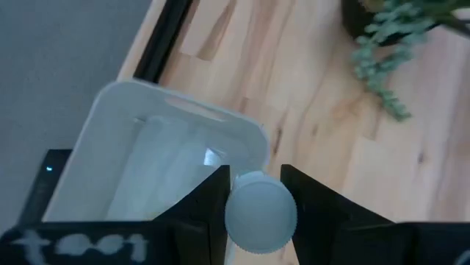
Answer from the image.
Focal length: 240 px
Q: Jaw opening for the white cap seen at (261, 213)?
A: Approximately 2.4 centimetres
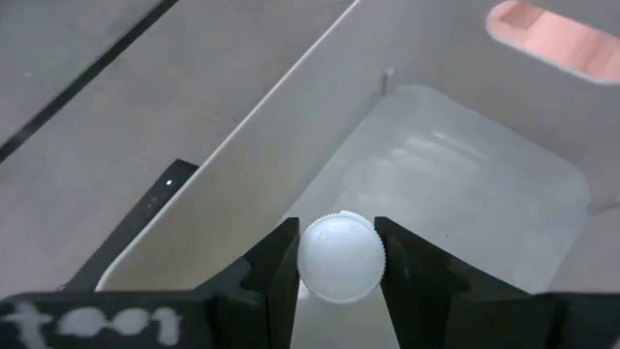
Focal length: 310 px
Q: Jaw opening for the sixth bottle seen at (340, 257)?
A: Approximately 2.5 centimetres
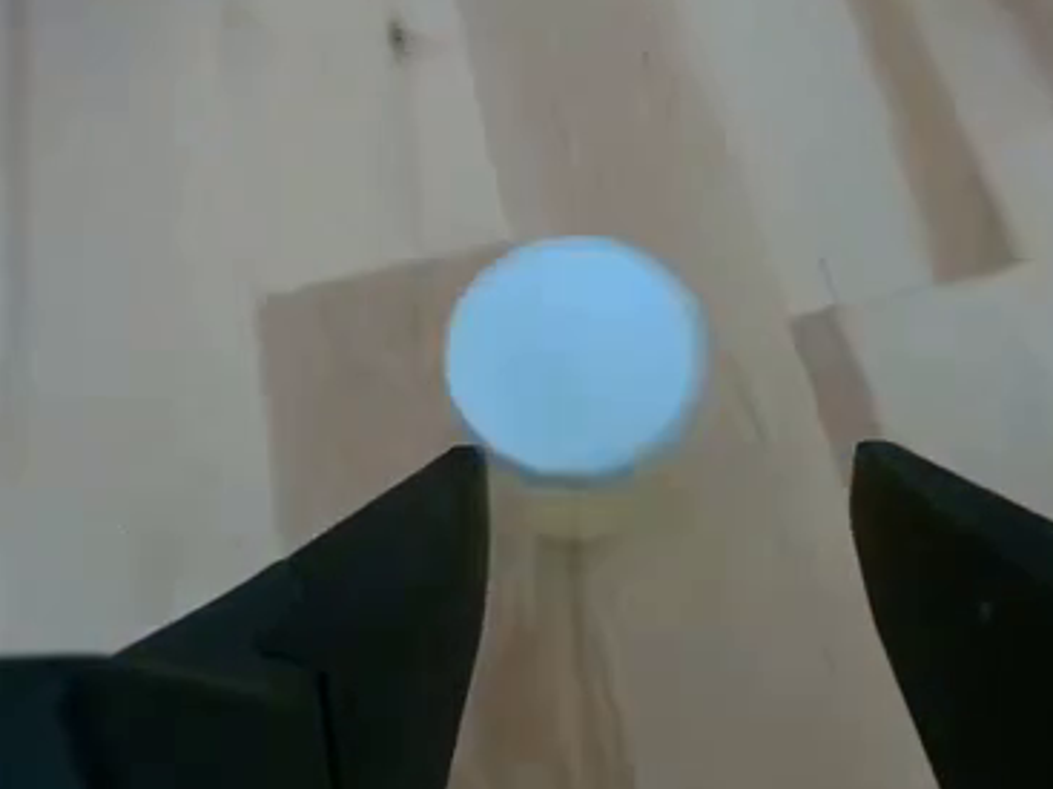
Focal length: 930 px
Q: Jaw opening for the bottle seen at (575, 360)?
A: Approximately 2.7 centimetres
